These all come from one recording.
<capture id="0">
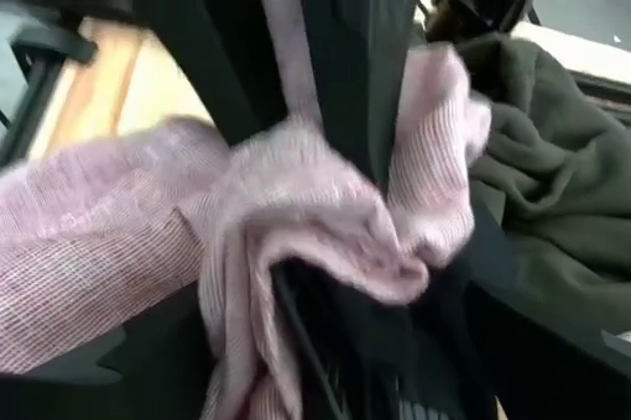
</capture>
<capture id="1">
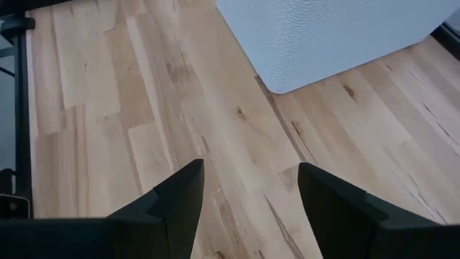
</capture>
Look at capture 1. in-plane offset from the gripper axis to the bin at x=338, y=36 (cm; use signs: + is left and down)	[-13.1, -6.6]
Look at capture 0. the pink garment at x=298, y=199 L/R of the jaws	left
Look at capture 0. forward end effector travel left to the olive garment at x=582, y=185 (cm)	19.9
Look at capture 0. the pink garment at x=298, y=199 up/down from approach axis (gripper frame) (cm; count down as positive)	-3.6
